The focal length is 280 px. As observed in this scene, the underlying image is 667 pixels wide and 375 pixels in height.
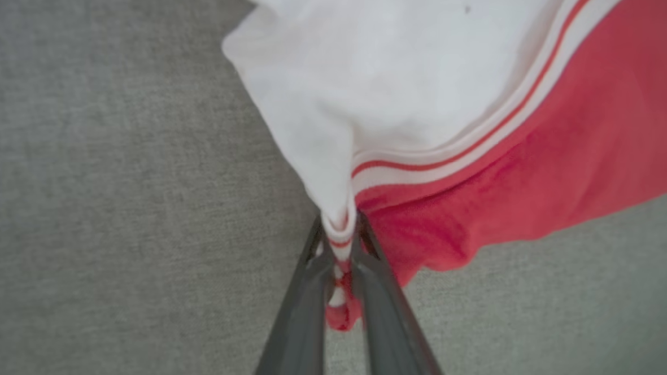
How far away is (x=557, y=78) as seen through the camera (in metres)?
0.08

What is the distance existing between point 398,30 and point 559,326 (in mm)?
143

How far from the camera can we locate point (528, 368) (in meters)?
0.12

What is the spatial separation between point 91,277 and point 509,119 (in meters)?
0.14

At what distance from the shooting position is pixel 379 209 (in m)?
0.09

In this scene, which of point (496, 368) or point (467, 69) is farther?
point (496, 368)

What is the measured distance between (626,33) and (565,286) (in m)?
0.10

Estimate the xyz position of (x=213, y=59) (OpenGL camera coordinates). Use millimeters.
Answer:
(-36, 38, -81)

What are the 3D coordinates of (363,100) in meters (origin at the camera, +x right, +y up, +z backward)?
(0.009, 0.025, -0.078)

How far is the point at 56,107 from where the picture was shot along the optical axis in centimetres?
8.0

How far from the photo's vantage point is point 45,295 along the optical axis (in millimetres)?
88

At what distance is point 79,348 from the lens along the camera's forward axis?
92mm

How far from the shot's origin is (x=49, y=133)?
80mm

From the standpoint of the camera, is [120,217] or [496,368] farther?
[496,368]

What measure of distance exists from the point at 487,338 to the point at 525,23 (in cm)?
11.8

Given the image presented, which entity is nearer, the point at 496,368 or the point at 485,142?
the point at 485,142

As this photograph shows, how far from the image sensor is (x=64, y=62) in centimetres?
7.8

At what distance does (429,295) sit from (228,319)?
0.07 meters

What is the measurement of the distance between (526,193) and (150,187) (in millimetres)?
120

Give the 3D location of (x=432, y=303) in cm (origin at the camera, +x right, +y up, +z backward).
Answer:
(3.8, -4.5, -10.6)

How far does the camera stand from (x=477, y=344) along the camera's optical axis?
0.368 ft
